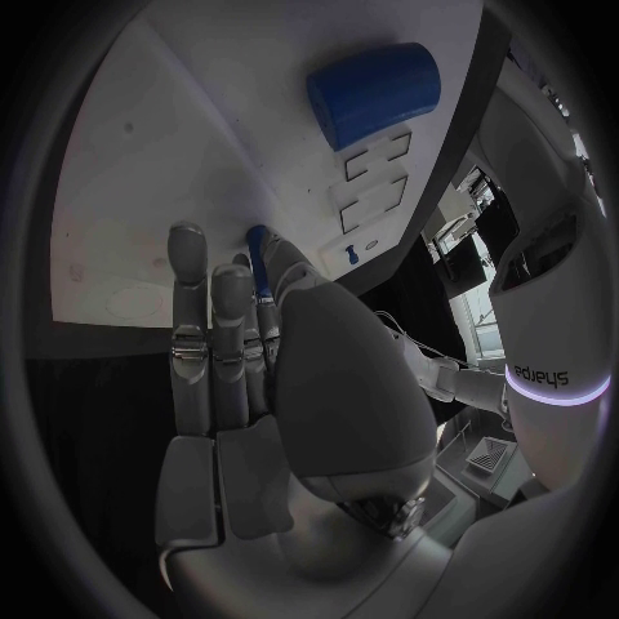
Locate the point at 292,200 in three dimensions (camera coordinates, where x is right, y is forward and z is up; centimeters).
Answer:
(-1.0, 12.8, 6.9)

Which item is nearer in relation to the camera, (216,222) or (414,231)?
(216,222)

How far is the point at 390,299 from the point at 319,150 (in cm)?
141.0

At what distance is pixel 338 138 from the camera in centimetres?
6.2

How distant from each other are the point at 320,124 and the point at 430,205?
0.281 metres

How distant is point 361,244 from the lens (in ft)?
0.809

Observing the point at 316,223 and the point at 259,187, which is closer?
the point at 259,187

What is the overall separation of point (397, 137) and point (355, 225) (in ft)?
0.257

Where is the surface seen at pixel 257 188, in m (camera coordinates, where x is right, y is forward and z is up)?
(-0.028, 0.091, 0.057)

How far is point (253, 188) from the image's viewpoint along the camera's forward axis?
0.090 m

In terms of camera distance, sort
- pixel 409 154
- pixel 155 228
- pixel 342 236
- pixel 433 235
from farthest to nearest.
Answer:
1. pixel 433 235
2. pixel 342 236
3. pixel 409 154
4. pixel 155 228

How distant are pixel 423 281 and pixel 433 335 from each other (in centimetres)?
37.9

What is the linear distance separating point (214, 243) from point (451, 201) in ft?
5.845

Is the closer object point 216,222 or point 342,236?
point 216,222

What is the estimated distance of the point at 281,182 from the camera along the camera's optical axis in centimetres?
10.9

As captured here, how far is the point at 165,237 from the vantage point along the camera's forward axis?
0.080 meters

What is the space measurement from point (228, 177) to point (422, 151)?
0.172 meters

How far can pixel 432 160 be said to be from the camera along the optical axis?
134 millimetres

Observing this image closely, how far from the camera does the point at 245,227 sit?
0.113 meters

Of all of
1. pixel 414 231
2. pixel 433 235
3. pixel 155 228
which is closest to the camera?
pixel 155 228

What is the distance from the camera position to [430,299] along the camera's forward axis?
125.6cm

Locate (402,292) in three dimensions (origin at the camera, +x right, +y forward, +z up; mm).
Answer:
(814, 1309, 112)

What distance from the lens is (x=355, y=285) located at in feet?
1.697
